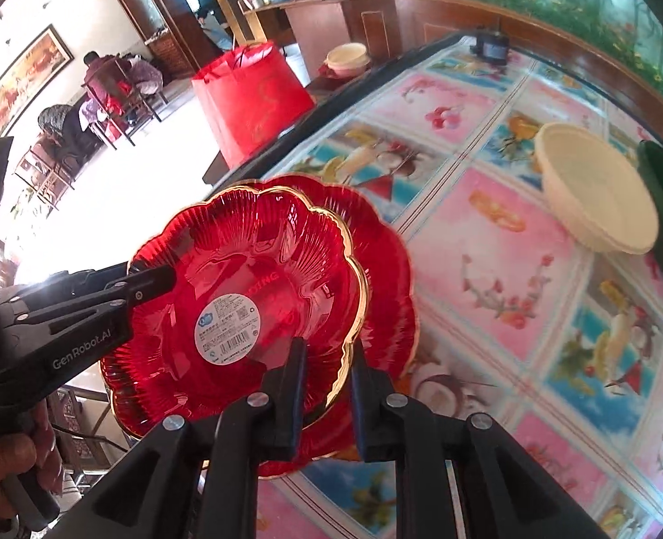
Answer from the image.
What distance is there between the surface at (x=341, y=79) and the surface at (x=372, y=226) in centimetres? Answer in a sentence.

The vector from the surface at (x=341, y=79) to the surface at (x=372, y=226) has a length of 89.4 cm.

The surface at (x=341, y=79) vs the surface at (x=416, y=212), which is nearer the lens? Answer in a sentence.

Comparing the surface at (x=341, y=79) with the surface at (x=416, y=212), the nearer to the camera is the surface at (x=416, y=212).

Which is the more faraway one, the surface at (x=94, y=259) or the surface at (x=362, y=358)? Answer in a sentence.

Out of the surface at (x=94, y=259) and the surface at (x=362, y=358), the one further from the camera is the surface at (x=94, y=259).

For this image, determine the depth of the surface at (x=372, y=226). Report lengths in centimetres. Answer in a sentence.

In this image, the depth of the surface at (x=372, y=226) is roughly 16.3 cm.

